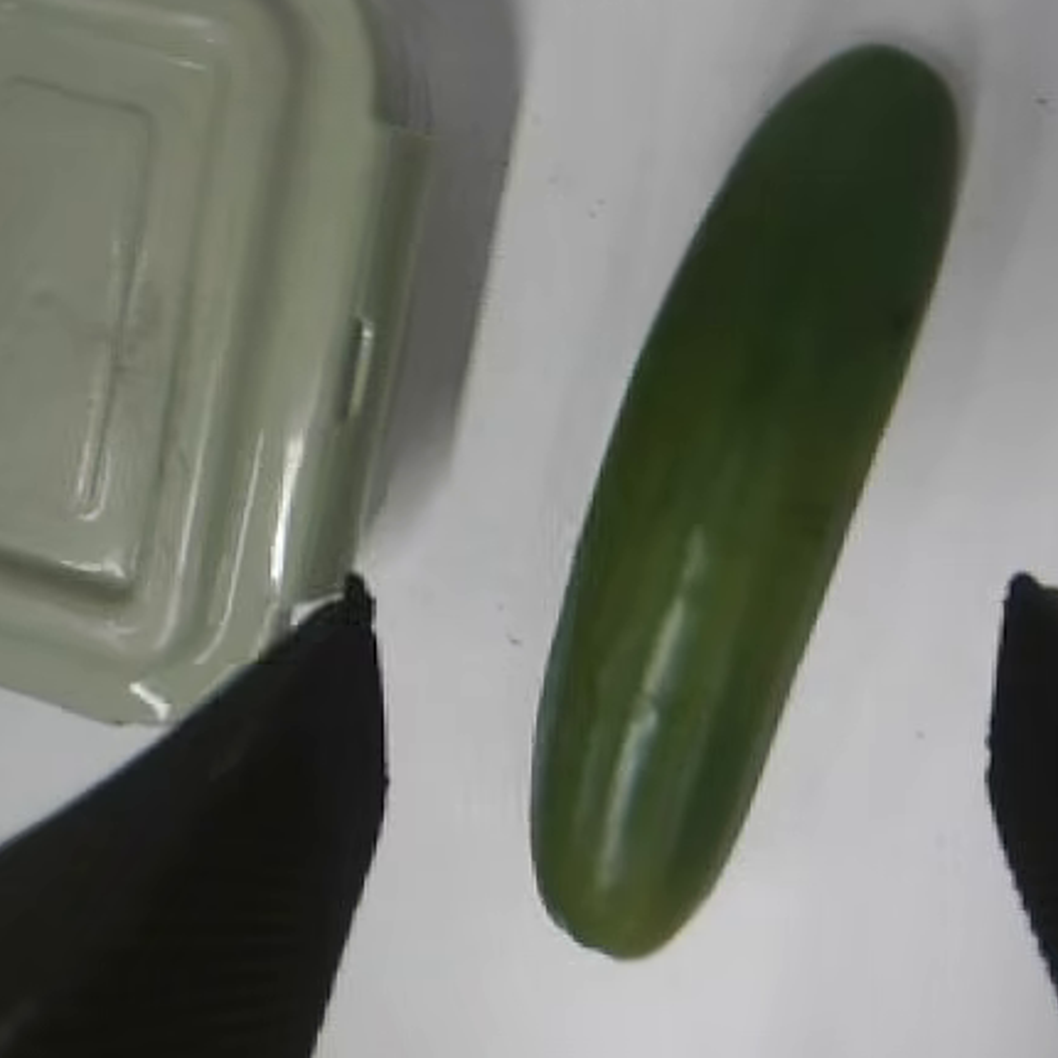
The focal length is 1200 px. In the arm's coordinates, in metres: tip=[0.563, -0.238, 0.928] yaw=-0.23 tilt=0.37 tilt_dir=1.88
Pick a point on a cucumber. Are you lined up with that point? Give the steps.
Cucumber: pixel (754, 493)
Going straight down, the gripper lands at: (784, 500)
Gap right in the image ≈ -0.005 m
Gap up in the image ≈ 0.001 m
Image right, in the arm's axes = (cos(yaw), sin(yaw)) = (cos(-0.23), sin(-0.23)) = (0.974, -0.228)
Image up, in the arm's axes = (-sin(yaw), cos(yaw)) = (0.228, 0.974)
Move = gap right × image right + gap up × image up = -0.005 × (0.974, -0.228) + 0.001 × (0.228, 0.974) = (-0.005, 0.002) m
Goal = tip + move = (0.563, -0.238) + (-0.005, 0.002) = (0.558, -0.236) m
Length of the move = √((-0.005)² + 0.002²) = 0.005 m
Lined up (within 0.02 m)? 0.005 < 0.02, so yes
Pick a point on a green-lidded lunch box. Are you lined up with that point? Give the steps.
Green-lidded lunch box: pixel (141, 296)
Going straight down, the gripper lands at: (784, 500)
Gap right in the image ≈ -0.114 m
Gap up in the image ≈ 0.037 m
Image right, in the arm's axes = (cos(yaw), sin(yaw)) = (cos(-0.23), sin(-0.23)) = (0.974, -0.228)
Image up, in the arm's axes = (-sin(yaw), cos(yaw)) = (0.228, 0.974)
Move = gap right × image right + gap up × image up = -0.114 × (0.974, -0.228) + 0.037 × (0.228, 0.974) = (-0.103, 0.062) m
Goal = tip + move = (0.563, -0.238) + (-0.103, 0.062) = (0.460, -0.176) m
Length of the move = √((-0.103)² + 0.062²) = 0.120 m
Lined up (within 0.02 m)? 0.120 ≥ 0.02, so no
